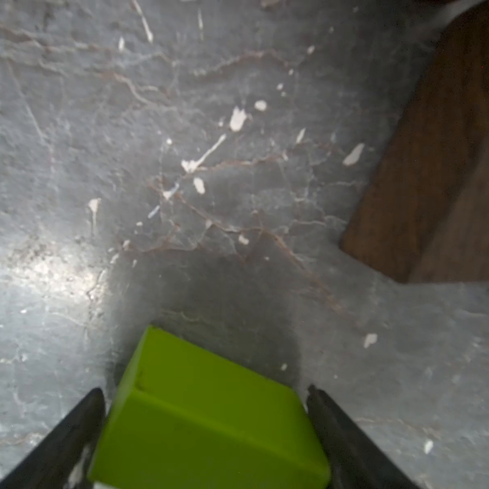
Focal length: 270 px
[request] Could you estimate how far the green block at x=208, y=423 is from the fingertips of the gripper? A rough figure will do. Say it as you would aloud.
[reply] three centimetres
